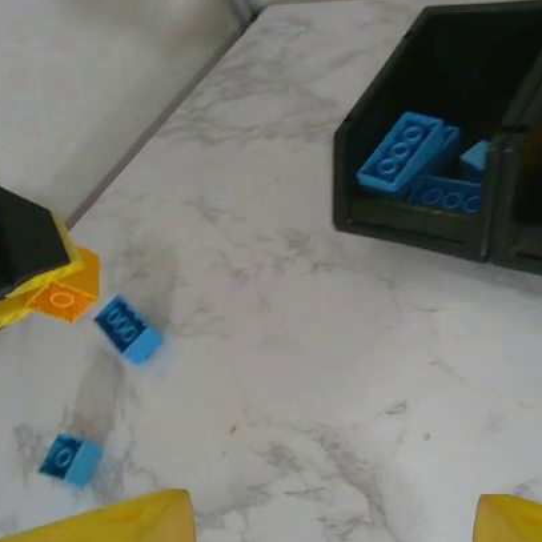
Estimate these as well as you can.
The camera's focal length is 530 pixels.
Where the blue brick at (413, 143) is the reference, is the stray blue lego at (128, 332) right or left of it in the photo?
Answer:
left
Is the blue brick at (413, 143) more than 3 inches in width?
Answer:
no
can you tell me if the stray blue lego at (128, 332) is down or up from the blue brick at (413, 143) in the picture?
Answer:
down
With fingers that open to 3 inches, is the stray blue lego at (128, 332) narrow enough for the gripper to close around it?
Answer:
yes
